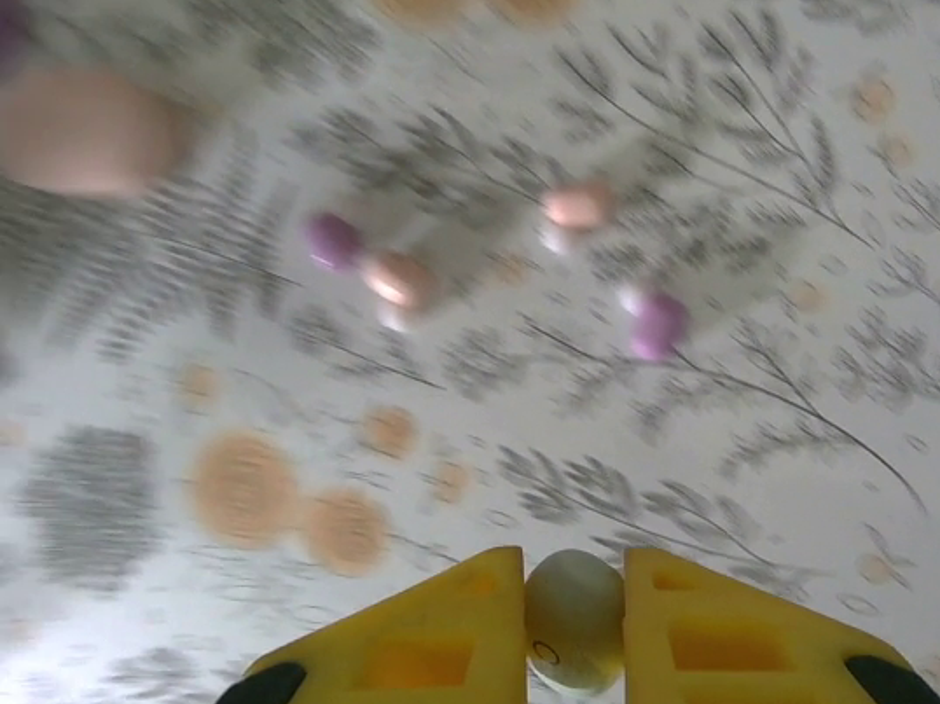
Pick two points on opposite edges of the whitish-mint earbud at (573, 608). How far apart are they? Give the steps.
Actual size ≈ 1.9 cm
Opposite edges: (573, 549), (573, 694)
Size in pixels = 694 - 549 = 145 px
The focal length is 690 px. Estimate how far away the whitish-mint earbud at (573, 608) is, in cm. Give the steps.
Depth = focal length * actual size / size in pixels = 690 * 1.9 / 145 = 9.0 cm
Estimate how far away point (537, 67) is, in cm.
23.5
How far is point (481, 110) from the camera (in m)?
0.236
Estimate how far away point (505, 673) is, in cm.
6.2
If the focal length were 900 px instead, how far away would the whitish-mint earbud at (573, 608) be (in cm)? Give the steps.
Depth = focal length * actual size / size in pixels = 900 * 1.9 / 145 = 11.8 cm
